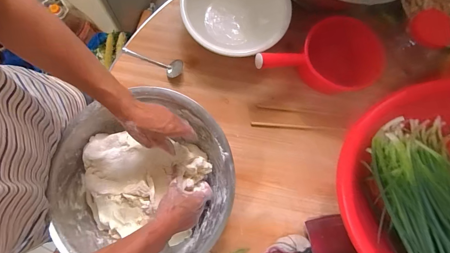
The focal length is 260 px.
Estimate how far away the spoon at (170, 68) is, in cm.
66.9
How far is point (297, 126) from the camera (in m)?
0.643
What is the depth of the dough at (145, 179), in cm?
55.0
